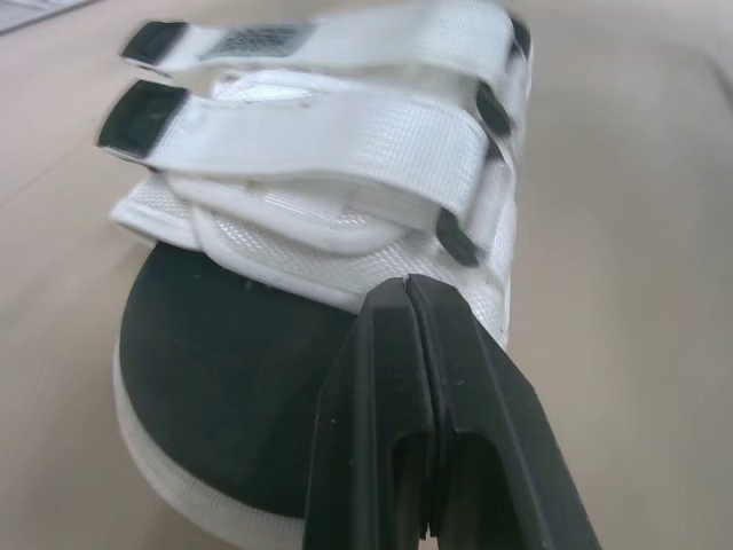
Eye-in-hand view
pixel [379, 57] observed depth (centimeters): 12.3
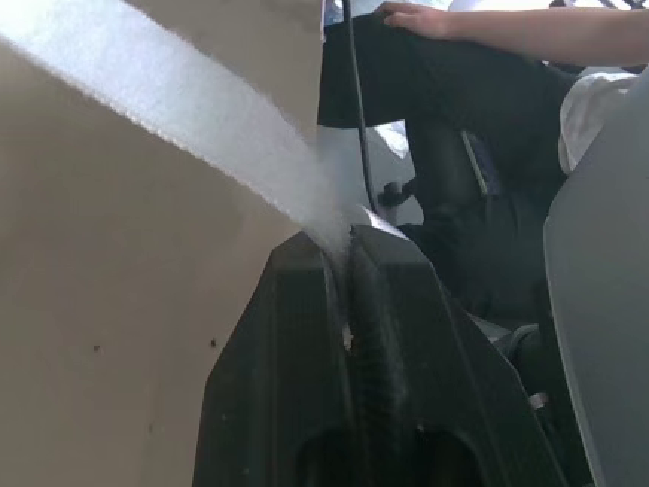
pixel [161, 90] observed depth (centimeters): 6.8
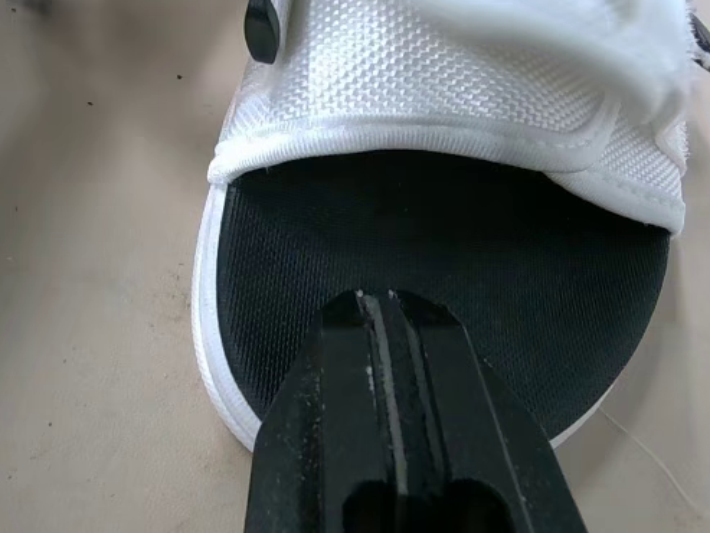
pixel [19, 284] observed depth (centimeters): 10.0
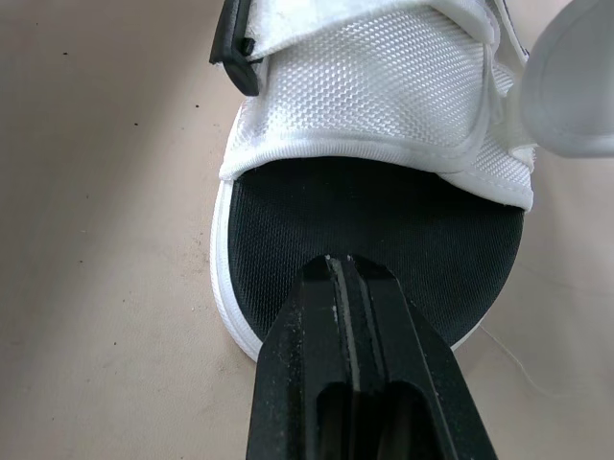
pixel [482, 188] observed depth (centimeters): 11.2
